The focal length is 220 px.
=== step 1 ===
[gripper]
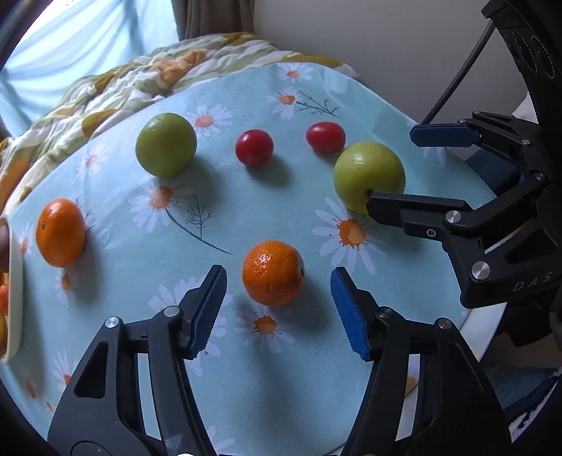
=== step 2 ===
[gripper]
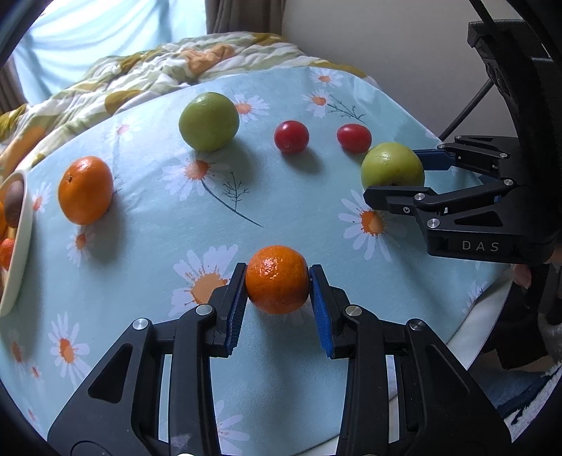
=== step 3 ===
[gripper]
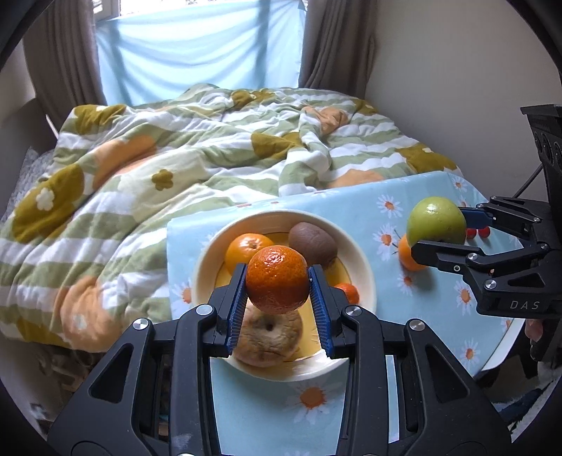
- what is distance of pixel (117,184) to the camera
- 496 mm.
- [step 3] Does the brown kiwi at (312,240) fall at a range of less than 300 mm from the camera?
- Yep.
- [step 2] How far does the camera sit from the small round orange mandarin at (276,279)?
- 98 mm.
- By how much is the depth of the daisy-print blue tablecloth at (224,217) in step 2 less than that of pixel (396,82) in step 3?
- 804 mm.
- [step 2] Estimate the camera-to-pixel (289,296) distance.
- 98 mm.
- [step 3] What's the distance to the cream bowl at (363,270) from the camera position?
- 235 mm.
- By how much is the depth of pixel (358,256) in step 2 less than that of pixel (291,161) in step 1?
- 32 mm.
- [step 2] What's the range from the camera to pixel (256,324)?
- 124 mm.
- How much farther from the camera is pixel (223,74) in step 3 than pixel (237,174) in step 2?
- 970 mm.
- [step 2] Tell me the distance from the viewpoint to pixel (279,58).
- 632 mm.
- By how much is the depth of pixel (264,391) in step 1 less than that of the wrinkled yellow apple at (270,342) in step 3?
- 51 mm.
